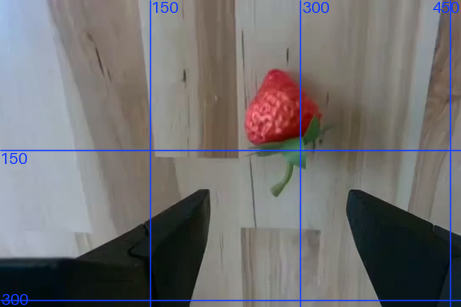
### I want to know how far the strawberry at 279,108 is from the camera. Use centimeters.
10.8 cm

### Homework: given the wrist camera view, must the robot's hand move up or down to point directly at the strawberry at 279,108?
Up

